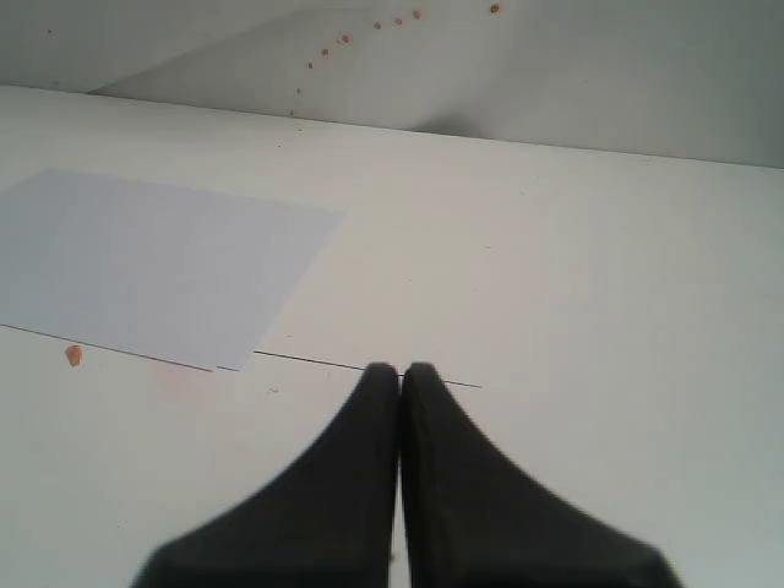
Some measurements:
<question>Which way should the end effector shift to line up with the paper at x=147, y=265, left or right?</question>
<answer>left</answer>
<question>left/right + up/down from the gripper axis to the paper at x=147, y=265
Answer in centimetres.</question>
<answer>left 18.4, down 8.5</answer>
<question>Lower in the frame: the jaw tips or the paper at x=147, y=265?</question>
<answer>the jaw tips</answer>
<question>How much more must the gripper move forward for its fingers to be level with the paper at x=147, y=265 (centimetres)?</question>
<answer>33.8</answer>
